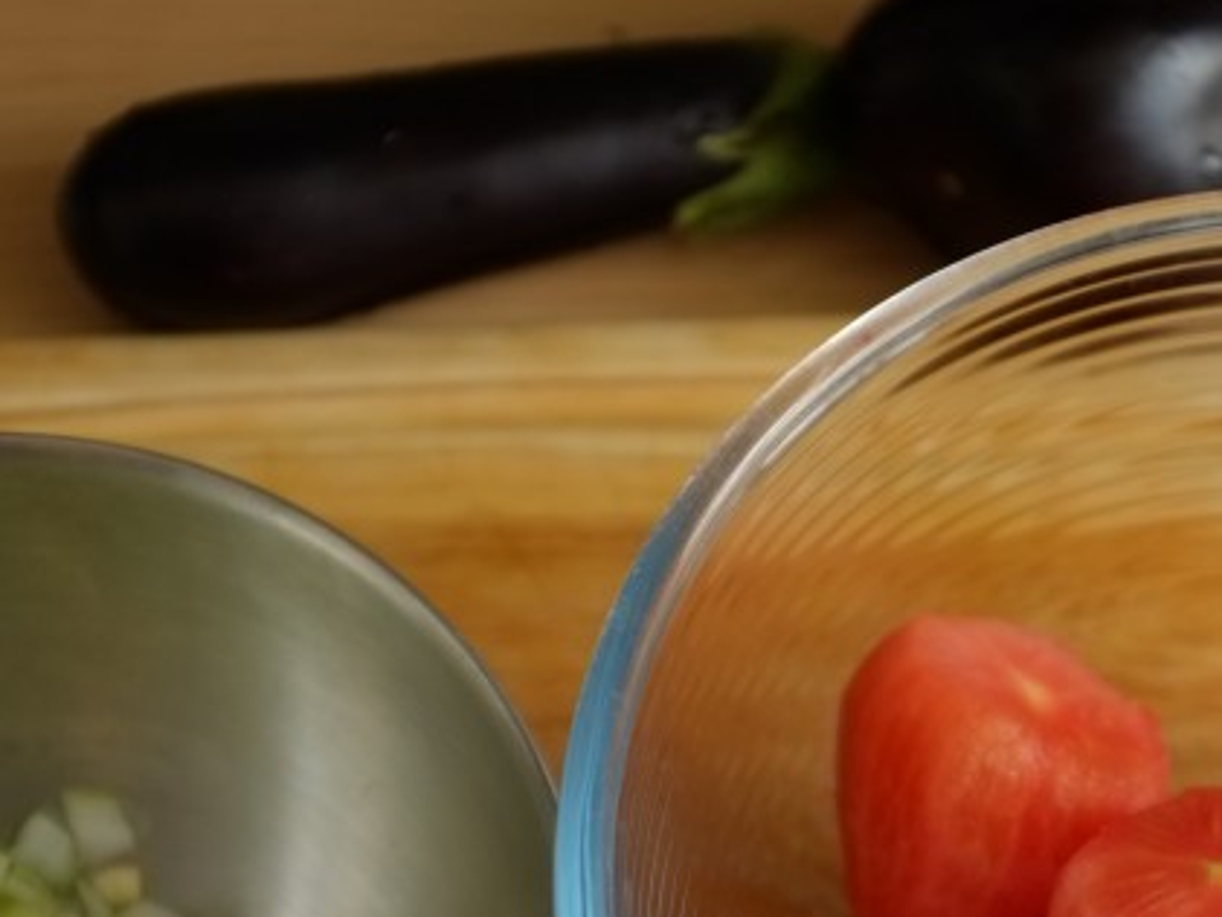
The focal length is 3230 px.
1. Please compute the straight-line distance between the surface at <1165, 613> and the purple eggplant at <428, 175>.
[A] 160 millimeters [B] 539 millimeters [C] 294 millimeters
[A]
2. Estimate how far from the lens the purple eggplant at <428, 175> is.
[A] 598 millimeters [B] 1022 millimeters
[A]
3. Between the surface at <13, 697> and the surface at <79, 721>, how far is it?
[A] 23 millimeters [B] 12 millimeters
[B]
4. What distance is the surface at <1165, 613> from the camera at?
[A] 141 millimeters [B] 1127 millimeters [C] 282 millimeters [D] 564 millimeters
[D]
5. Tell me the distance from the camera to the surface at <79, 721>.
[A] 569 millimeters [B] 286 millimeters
[A]
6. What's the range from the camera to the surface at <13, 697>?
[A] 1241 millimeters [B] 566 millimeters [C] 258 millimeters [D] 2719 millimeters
[B]
